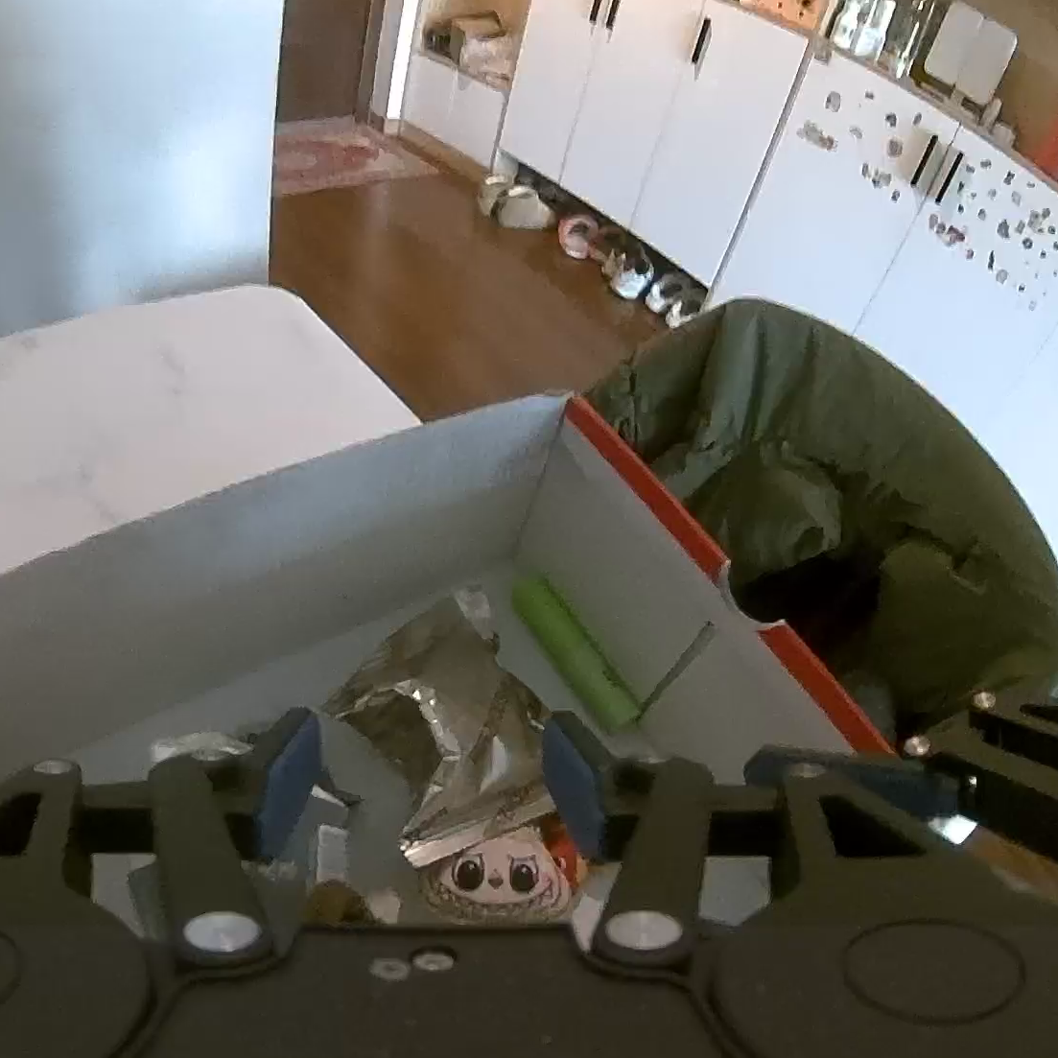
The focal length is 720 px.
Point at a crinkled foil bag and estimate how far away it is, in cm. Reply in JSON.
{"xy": [432, 699], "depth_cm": 25.1}
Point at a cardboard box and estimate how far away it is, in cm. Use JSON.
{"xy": [229, 608], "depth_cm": 25.4}
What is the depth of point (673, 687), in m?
0.28
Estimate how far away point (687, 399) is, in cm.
61.7
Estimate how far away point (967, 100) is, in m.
1.11
